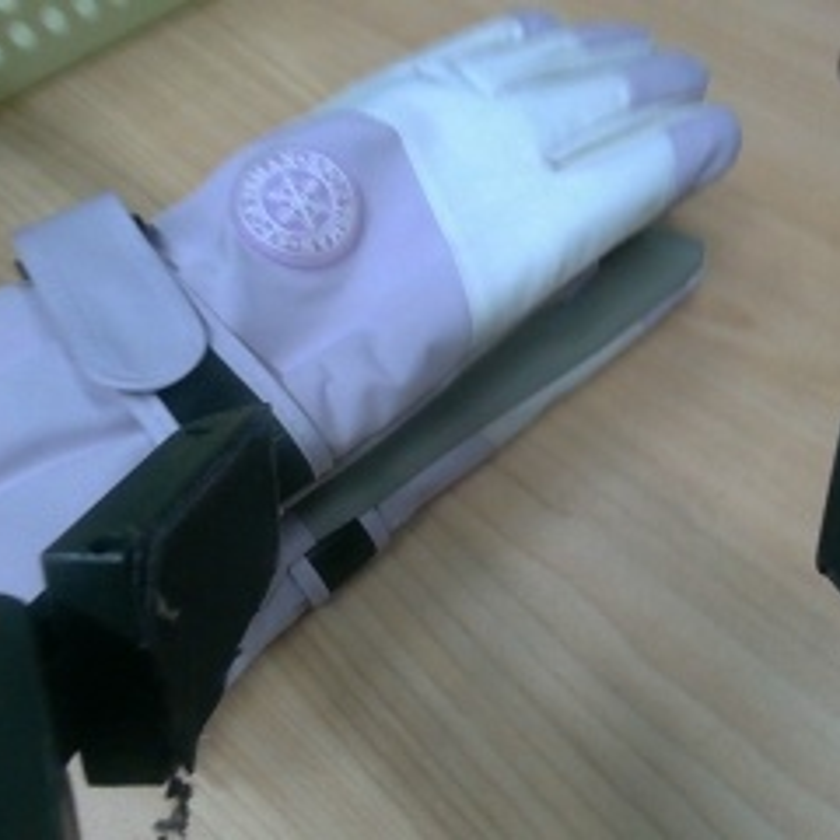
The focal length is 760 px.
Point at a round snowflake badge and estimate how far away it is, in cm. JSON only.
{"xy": [299, 204], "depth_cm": 17.3}
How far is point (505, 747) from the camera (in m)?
0.18
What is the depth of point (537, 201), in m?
0.18
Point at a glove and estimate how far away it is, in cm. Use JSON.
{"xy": [386, 232], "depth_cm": 17.5}
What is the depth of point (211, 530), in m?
0.08
